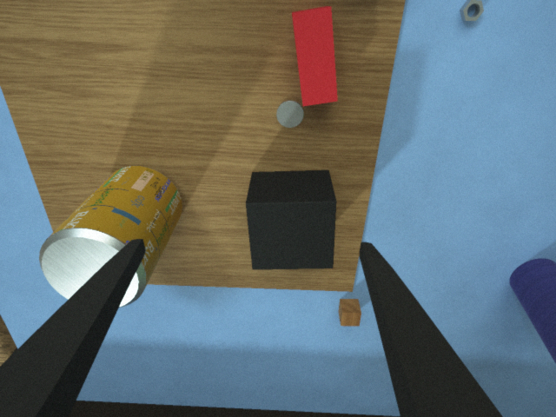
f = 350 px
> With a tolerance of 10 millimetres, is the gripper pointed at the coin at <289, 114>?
no
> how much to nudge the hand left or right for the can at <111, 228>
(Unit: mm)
105 to the left
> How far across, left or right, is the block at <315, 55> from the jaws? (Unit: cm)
3.4 to the right
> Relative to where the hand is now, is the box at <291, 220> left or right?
right
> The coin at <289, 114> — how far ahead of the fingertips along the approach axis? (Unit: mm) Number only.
188
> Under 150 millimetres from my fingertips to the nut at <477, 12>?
no
